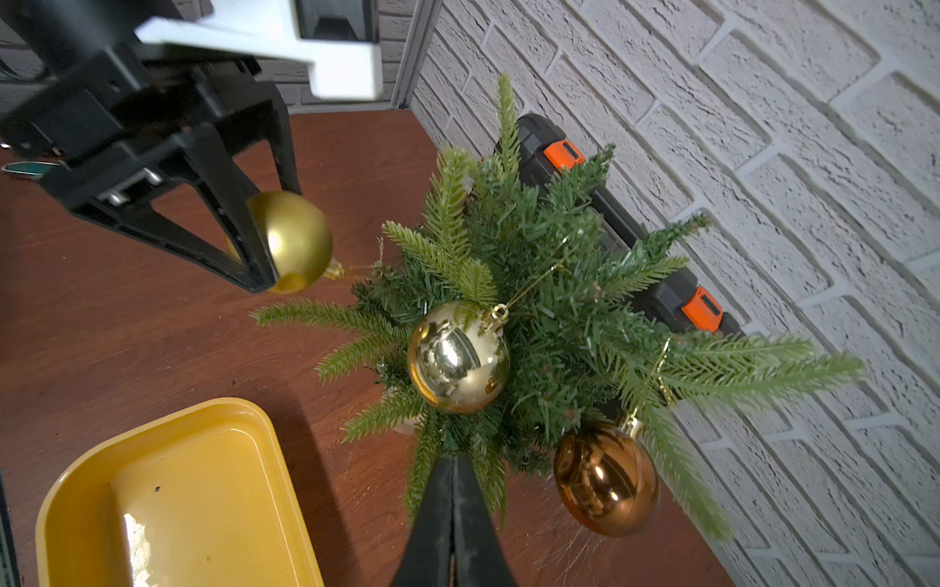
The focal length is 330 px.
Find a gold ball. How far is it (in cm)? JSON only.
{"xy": [458, 353], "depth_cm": 17.1}
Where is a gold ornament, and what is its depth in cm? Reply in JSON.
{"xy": [292, 221], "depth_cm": 17.3}
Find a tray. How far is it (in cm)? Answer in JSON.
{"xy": [174, 508], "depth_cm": 32.5}
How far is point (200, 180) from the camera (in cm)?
14.0
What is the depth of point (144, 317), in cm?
38.9
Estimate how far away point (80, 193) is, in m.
0.128
